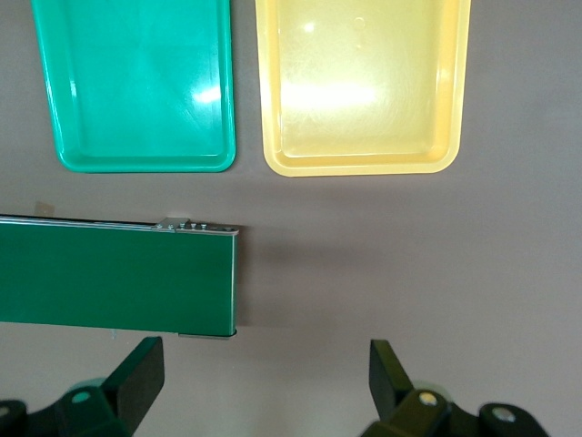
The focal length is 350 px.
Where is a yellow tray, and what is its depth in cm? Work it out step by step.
Location: (364, 81)
Endpoints: (261, 88), (463, 88)
Span in pixels = 463 - 261 = 202 px
Real span ≈ 26.3 cm
Depth = focal length * real span / span in pixels = 350 * 26.3 / 202 = 45.6 cm
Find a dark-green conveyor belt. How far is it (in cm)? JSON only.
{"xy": [110, 273], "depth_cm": 48.2}
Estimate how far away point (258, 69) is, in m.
0.480
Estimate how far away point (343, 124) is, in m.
0.494
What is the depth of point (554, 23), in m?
0.457
